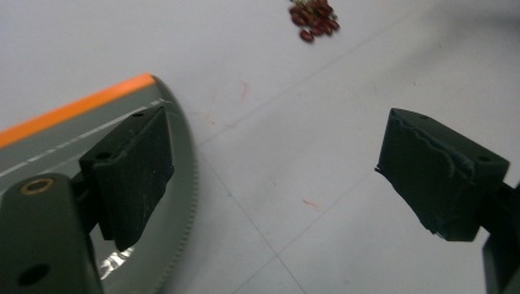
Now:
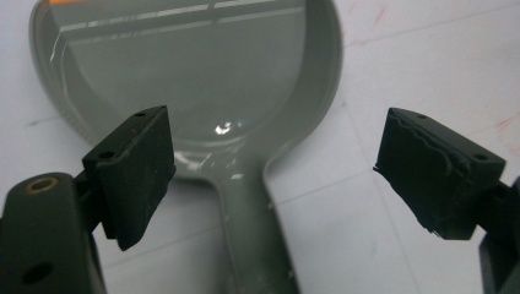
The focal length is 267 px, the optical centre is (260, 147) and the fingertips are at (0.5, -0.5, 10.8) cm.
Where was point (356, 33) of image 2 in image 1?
[225, 118]
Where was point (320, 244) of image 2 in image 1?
out of view
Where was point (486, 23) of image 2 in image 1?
[345, 67]
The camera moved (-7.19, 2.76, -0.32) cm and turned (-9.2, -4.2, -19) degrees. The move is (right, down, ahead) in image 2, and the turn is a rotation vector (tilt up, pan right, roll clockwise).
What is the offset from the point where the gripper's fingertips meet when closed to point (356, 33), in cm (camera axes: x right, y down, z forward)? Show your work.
Match in image 1: (225, 118)
Lens distortion: small
With the camera's turn undone = (225, 118) rotated by (9.2, 4.2, 19) degrees = (262, 68)
Parallax in x = 262 − 356 = -94 px
Pixels from centre = 262 − 260 = 2 px
Depth = (focal length × move right − pixels from centre × move ahead) / parallax = (267 × (-7.19) − 2 × (-0.32)) / (-94) = (-1919.73 − (-0.64)) / (-94) = -1919.09 / (-94) = 20.4 cm
Right of the camera = (x − centre x) × depth / focal length = (356 − 260) × 20.4 / 267 = 7.3 cm
Down from the camera = (y − centre y) × depth / focal length = (33 − 147) × 20.4 / 267 = -8.7 cm
From the fingertips = (right, down, depth) − fingertips = (7.3, -8.7, 20.4) − (0.5, -0.5, 10.8) = (6.8, -8.2, 9.6) cm
Between the fingers? no
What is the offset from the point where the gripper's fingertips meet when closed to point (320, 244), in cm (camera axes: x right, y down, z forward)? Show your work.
Match in image 1: out of view, so can't triangulate
Estimated depth ≈ 16.7 cm
Right of the camera = (x − centre x) × depth / focal length = (320 − 260) × 16.7 / 267 = 3.8 cm
Down from the camera = (y − centre y) × depth / focal length = (244 − 147) × 16.7 / 267 = 6.1 cm
From the fingertips = (right, down, depth) − fingertips = (3.8, 6.1, 16.7) − (0.5, -0.5, 10.8) = (3.3, 6.6, 5.9) cm
Between the fingers? no
